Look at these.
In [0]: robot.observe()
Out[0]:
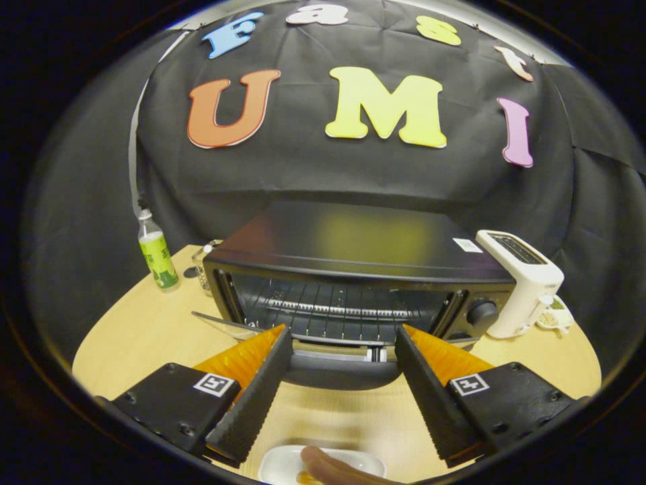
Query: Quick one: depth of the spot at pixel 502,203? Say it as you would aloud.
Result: Five hundred sixteen millimetres
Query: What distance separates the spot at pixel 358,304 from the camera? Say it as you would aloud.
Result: Three hundred thirty-one millimetres
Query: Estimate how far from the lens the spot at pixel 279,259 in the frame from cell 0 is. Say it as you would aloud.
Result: One hundred ninety-five millimetres
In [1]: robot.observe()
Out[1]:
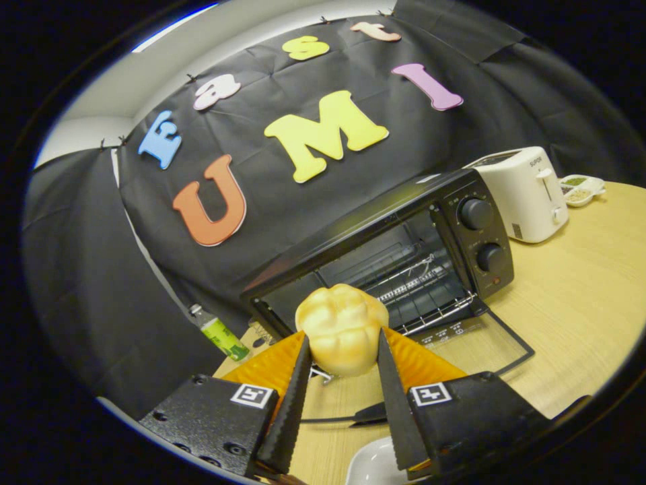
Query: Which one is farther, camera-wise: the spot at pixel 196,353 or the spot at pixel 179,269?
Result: The spot at pixel 179,269
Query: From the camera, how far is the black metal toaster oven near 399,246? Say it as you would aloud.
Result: Three hundred ninety-eight millimetres
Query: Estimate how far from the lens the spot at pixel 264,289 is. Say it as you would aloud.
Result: Two hundred thirty-nine millimetres
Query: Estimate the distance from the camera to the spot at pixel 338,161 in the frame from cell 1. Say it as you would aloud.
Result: Six hundred twenty-six millimetres
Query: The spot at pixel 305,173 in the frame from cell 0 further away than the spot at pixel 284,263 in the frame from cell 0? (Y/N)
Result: Y
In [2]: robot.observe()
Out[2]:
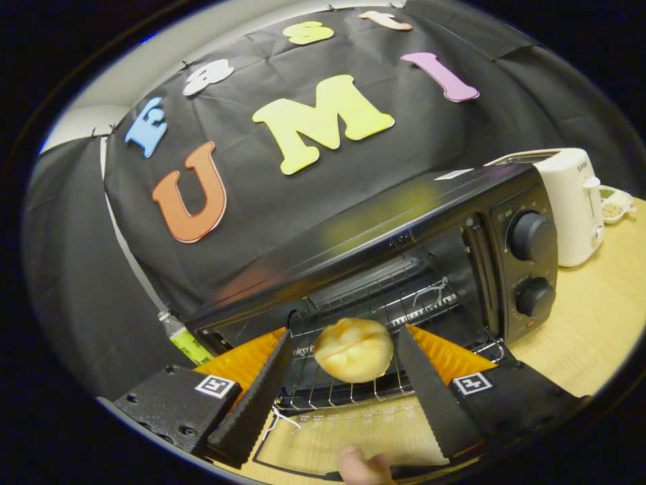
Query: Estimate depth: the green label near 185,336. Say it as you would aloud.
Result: Three hundred fifty-one millimetres
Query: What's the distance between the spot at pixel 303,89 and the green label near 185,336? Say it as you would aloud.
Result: Eight hundred twenty millimetres
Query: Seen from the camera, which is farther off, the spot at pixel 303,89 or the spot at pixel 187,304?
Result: The spot at pixel 187,304
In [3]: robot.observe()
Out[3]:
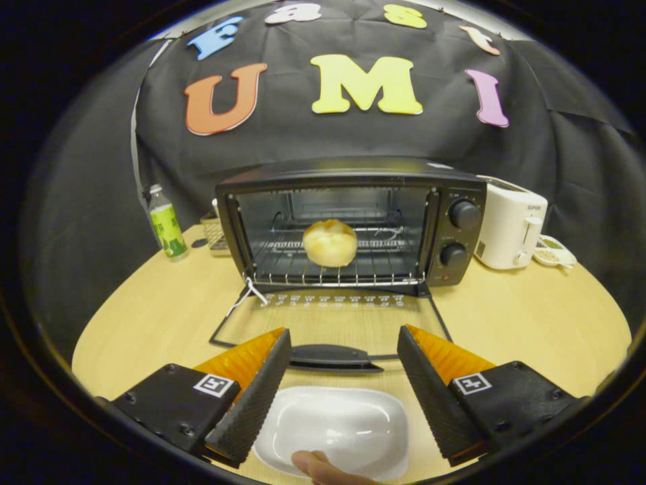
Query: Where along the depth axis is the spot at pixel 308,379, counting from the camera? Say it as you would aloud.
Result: One hundred eighty-two millimetres
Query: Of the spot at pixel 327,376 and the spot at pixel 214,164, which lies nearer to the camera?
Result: The spot at pixel 327,376
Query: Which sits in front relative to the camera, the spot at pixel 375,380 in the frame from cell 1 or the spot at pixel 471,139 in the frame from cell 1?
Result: The spot at pixel 375,380 in the frame from cell 1
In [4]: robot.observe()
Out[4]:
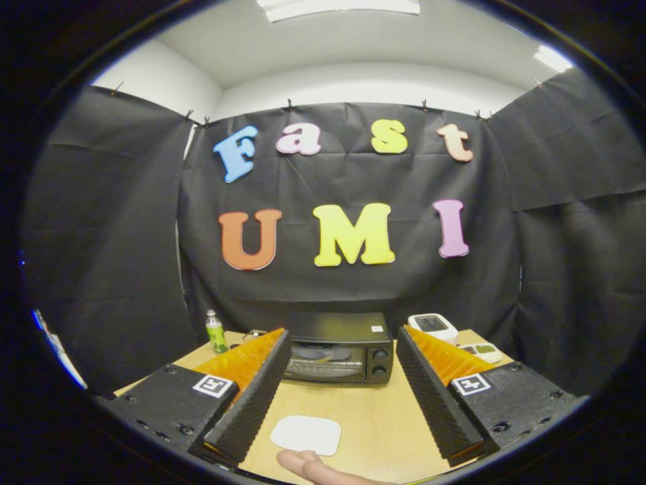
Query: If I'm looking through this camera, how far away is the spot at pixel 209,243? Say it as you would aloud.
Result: Nine hundred eighty-three millimetres
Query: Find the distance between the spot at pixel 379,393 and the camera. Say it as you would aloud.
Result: Four hundred thirty-one millimetres
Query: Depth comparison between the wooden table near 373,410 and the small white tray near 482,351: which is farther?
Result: The small white tray
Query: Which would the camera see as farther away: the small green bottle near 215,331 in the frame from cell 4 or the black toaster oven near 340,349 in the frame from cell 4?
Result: The small green bottle
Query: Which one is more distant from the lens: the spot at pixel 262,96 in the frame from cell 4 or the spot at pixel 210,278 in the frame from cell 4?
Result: The spot at pixel 262,96 in the frame from cell 4
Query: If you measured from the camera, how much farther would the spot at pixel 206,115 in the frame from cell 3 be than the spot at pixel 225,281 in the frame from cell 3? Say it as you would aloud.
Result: One hundred sixty-seven millimetres
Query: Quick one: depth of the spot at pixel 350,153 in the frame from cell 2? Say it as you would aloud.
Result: Five hundred twelve millimetres
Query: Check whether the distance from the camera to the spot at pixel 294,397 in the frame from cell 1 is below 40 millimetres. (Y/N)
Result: N
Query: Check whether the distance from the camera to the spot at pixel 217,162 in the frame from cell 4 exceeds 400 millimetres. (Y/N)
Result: Y
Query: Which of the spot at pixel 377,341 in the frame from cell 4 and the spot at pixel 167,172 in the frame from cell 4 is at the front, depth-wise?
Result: The spot at pixel 377,341 in the frame from cell 4
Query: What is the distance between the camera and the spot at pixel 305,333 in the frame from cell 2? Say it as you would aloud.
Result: Two hundred ninety-two millimetres
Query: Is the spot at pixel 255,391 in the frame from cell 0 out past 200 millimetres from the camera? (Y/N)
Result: N
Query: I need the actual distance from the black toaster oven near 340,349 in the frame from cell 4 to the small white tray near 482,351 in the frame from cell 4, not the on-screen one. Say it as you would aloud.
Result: Four hundred eighty-eight millimetres
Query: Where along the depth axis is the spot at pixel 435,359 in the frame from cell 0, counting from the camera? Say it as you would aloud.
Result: Eighty-seven millimetres
